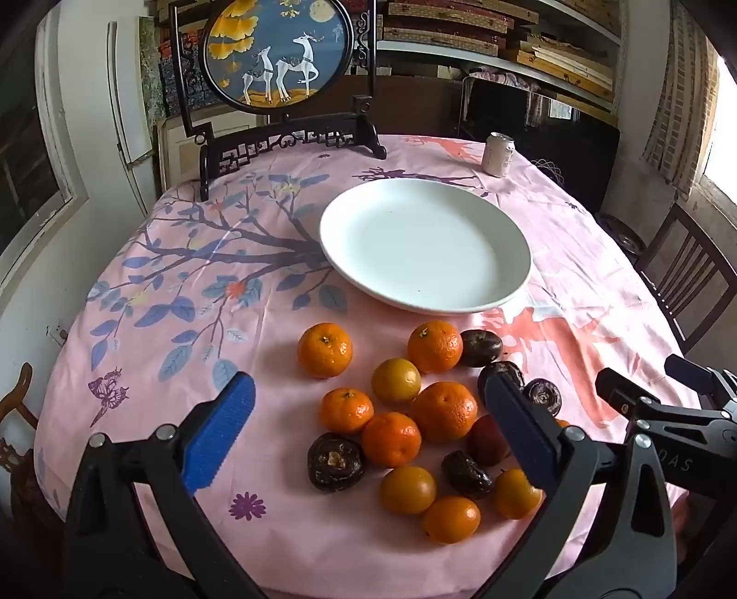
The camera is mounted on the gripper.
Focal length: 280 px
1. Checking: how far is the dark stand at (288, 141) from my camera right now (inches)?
20.4
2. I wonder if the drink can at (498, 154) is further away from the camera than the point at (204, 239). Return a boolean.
True
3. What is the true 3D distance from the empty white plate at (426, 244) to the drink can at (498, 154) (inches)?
13.3
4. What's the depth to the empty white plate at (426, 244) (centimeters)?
34.1
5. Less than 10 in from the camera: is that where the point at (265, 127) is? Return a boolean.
False
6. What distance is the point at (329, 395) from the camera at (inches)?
7.5
